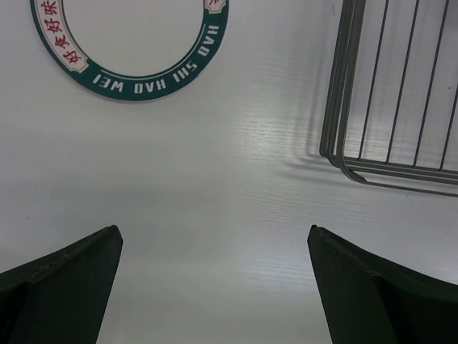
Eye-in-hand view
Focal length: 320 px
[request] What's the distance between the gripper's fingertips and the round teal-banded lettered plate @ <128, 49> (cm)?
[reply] 24.0 centimeters
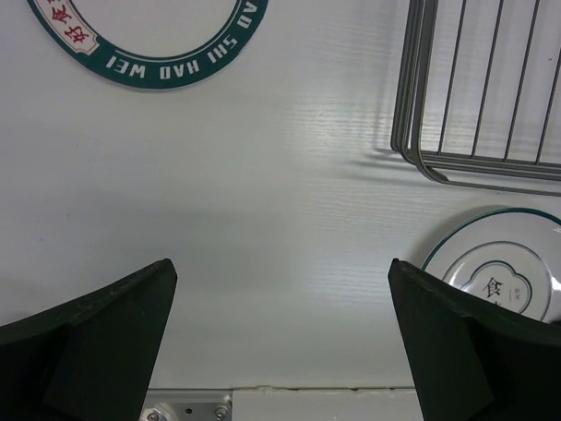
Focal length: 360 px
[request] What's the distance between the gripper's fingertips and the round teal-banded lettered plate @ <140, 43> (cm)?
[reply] 23.2 centimeters
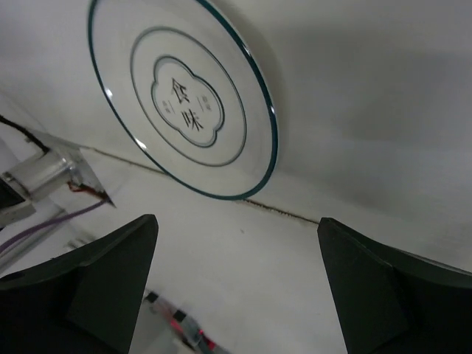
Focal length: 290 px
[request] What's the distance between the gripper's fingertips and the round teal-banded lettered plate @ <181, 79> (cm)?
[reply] 13.2 centimeters
